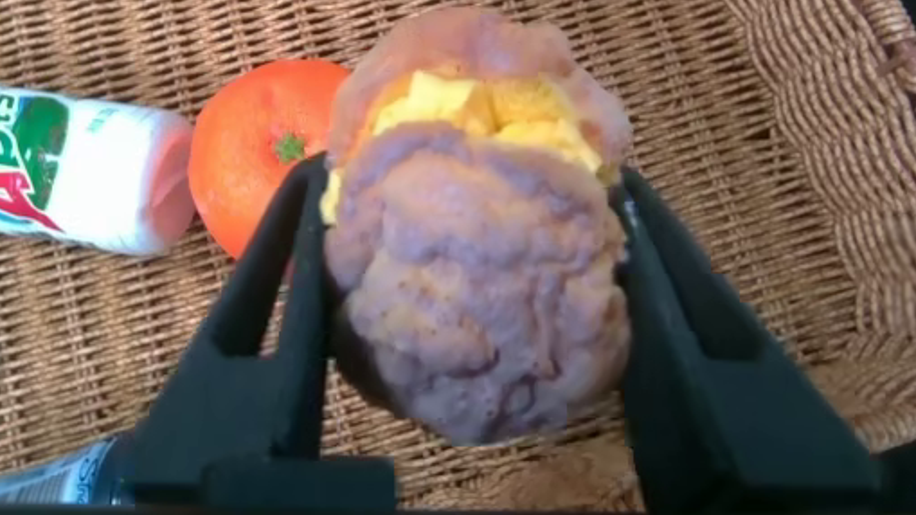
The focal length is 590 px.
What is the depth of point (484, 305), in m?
0.094
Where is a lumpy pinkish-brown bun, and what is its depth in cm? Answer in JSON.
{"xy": [477, 238], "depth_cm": 9.3}
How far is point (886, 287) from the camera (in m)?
0.216
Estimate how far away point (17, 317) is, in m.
0.223
